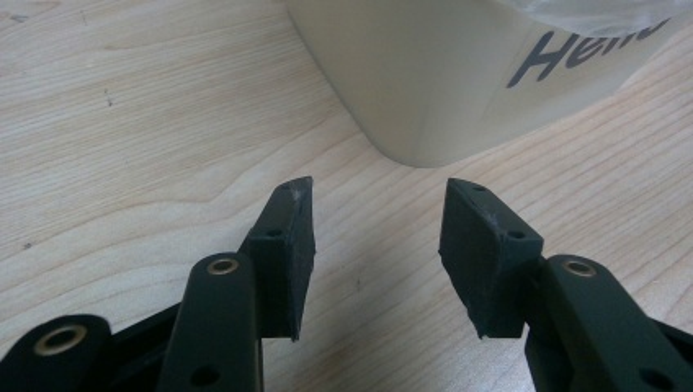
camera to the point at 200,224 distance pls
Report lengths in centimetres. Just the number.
13.5
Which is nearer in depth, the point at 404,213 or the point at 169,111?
point at 404,213
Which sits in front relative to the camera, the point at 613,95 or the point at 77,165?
point at 77,165
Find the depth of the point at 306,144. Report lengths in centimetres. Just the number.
15.3
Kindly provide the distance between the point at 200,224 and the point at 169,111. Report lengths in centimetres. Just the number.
6.1
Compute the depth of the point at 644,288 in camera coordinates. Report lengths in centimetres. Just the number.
12.7
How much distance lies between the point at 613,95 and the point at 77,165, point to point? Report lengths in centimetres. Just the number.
24.5
